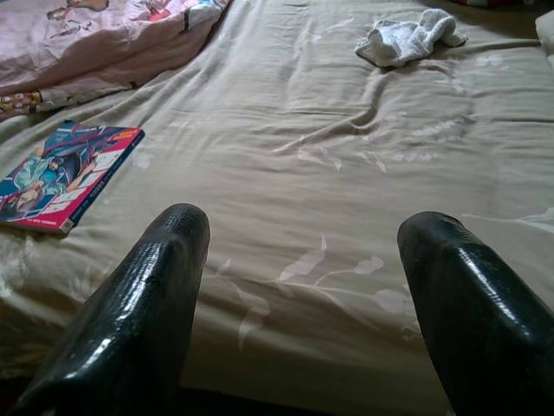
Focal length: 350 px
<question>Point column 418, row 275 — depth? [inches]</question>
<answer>3.6 inches</answer>
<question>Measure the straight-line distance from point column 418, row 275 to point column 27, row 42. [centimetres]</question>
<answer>103.5 centimetres</answer>
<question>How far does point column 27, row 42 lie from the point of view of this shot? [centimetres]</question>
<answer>81.5 centimetres</answer>
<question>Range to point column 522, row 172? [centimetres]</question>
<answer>42.1 centimetres</answer>
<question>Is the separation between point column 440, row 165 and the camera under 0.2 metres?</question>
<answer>nope</answer>
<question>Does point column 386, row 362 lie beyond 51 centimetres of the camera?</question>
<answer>nope</answer>
